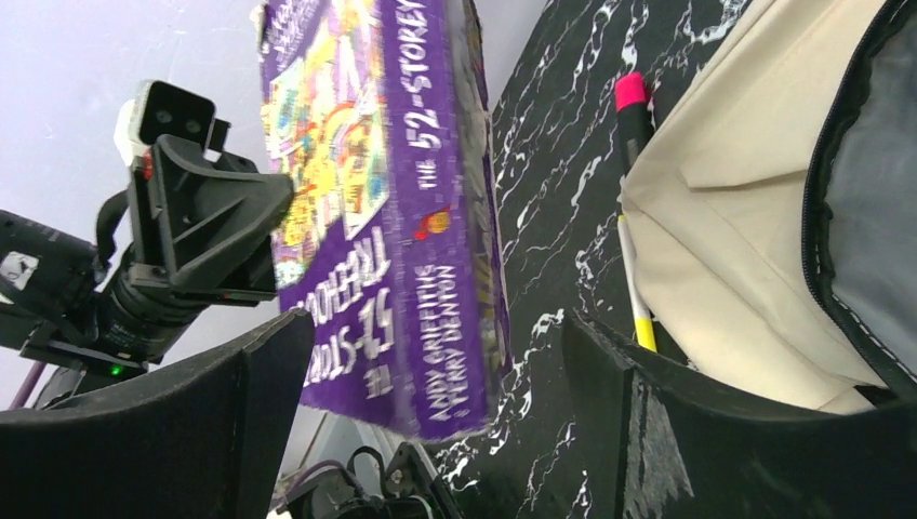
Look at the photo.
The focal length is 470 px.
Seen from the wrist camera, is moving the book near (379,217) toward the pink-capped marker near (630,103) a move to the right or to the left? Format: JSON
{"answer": "right"}

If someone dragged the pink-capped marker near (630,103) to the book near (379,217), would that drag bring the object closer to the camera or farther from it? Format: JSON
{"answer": "closer"}

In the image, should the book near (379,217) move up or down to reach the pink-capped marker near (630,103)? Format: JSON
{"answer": "up"}

